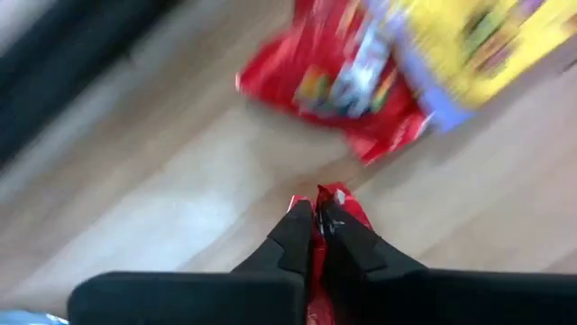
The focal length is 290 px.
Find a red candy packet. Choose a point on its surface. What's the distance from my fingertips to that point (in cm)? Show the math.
Where the fingertips would meet: pixel (317, 216), depth ≈ 11.0 cm
Red candy packet: pixel (321, 72), depth ≈ 9.7 cm
Forward = object depth - fingertip depth = 9.7 - 11.0 = -1.3 cm
Right of the fingertips ≈ 0.0 cm
Down from the fingertips ≈ -5.0 cm
Straight-line distance = √(forward² + right² + down²) = √((-1.3)² + 0.0² + (-5.0)²) = 5.2 cm
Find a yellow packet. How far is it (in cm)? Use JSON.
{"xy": [481, 39], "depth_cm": 9.7}
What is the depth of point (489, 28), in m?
0.097
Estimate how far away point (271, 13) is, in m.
0.102
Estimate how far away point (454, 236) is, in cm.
12.8
